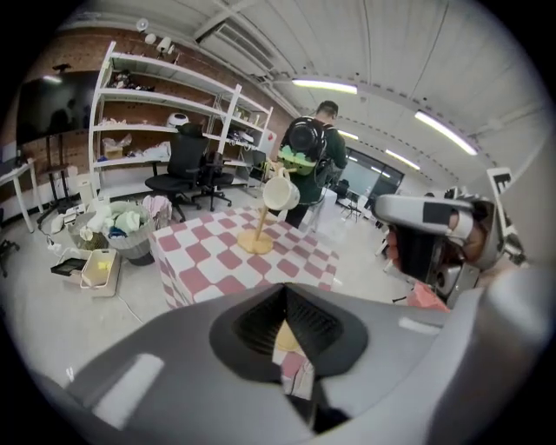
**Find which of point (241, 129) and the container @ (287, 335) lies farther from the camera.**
Point (241, 129).

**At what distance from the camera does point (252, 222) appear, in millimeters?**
Approximately 678 millimeters.

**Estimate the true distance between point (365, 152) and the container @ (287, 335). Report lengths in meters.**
Approximately 6.413 meters.

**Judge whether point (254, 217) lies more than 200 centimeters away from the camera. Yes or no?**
No.

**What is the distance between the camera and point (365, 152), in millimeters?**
Approximately 4543 millimeters.

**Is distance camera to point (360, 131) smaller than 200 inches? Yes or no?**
Yes.

